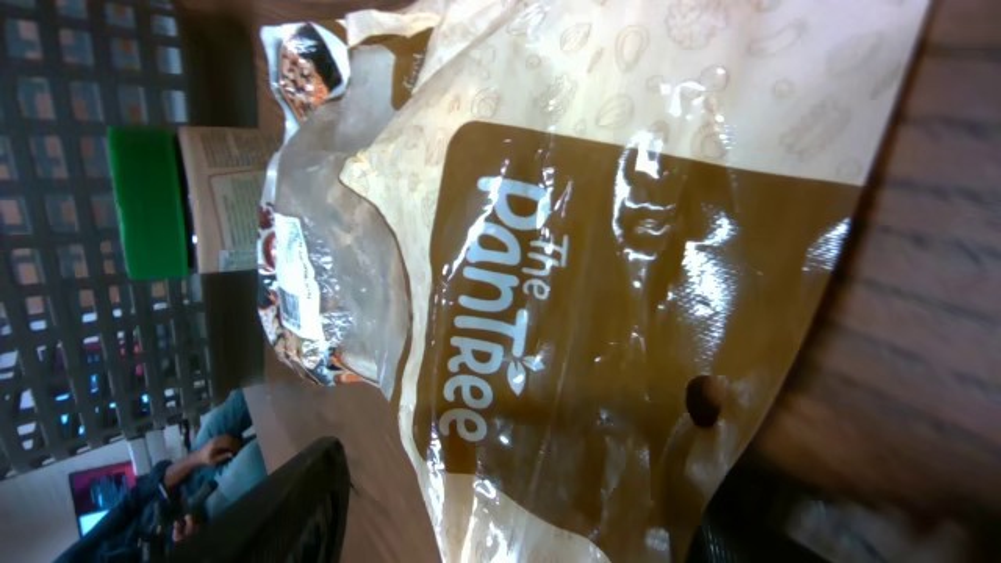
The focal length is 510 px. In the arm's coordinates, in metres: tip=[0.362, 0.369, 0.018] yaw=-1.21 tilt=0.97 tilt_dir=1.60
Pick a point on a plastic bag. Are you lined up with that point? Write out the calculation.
Plastic bag: pixel (613, 169)
Going straight down, the gripper lands at: (499, 463)
Gap right in the picture ≈ 0.015 m
Gap up in the picture ≈ 0.054 m
Picture right, in the arm's axes = (cos(yaw), sin(yaw)) = (cos(-1.21), sin(-1.21)) = (0.353, -0.936)
Picture up, in the arm's axes = (-sin(yaw), cos(yaw)) = (0.936, 0.353)
Move = gap right × picture right + gap up × picture up = 0.015 × (0.353, -0.936) + 0.054 × (0.936, 0.353) = (0.056, 0.005) m
Goal = tip + move = (0.362, 0.369) + (0.056, 0.005) = (0.418, 0.374) m
Length of the move = √(0.056² + 0.005²) = 0.056 m
Lined up (within 0.02 m)? 0.056 ≥ 0.02, so no
